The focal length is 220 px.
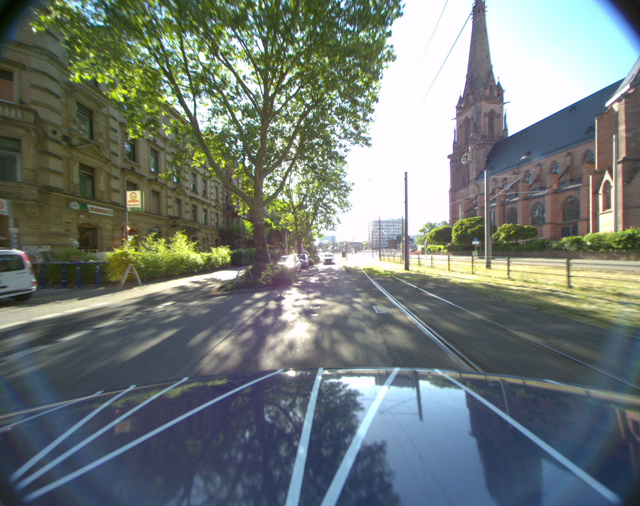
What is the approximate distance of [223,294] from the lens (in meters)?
8.64

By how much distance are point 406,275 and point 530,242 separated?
117 feet

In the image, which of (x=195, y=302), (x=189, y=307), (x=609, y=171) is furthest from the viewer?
(x=609, y=171)

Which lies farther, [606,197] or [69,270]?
[606,197]

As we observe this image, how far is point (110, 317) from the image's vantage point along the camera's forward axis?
230 inches

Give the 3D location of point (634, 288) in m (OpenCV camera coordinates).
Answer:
(8.45, 0.90, 6.05)

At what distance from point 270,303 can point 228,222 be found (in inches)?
1239

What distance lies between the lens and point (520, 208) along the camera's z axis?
4763cm

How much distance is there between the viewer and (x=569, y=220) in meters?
40.7

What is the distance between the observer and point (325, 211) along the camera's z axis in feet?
107

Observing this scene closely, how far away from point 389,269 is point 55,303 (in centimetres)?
1383

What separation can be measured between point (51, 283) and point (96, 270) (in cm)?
291

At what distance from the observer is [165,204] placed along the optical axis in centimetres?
2166

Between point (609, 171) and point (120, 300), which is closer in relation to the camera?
point (120, 300)

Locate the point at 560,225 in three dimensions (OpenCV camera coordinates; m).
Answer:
(44.78, -5.62, 42.05)

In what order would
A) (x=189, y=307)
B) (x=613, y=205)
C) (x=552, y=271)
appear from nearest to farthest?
(x=189, y=307)
(x=552, y=271)
(x=613, y=205)

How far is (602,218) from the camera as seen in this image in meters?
30.0

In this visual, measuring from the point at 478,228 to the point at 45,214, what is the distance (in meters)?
55.0

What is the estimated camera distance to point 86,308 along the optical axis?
22.7 feet

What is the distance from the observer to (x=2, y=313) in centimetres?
664

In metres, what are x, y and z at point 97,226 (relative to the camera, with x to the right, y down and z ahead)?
(-15.08, -1.94, 15.13)

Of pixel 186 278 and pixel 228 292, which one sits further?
pixel 186 278

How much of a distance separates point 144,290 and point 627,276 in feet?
62.8
